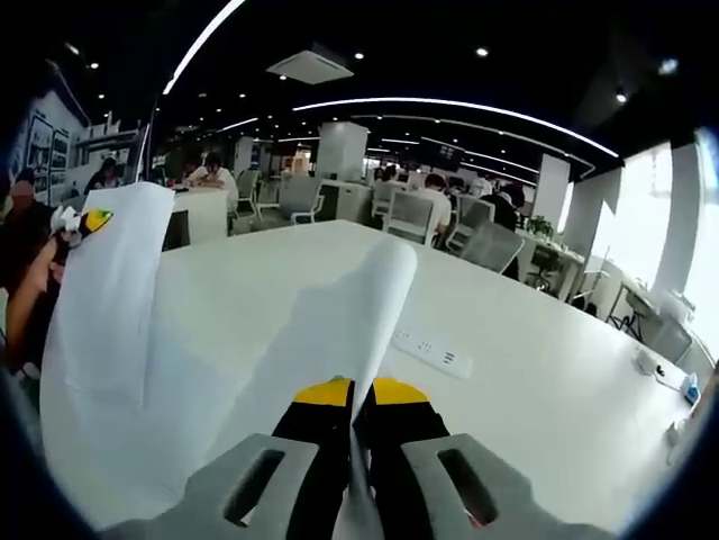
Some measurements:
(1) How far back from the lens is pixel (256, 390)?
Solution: 23.6 cm.
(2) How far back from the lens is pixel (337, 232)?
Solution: 92.6 cm.
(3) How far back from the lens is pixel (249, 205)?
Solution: 253.6 cm.
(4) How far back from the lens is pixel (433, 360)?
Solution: 33.3 cm.
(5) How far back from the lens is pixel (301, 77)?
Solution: 259.2 cm.
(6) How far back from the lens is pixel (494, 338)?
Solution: 40.2 cm.
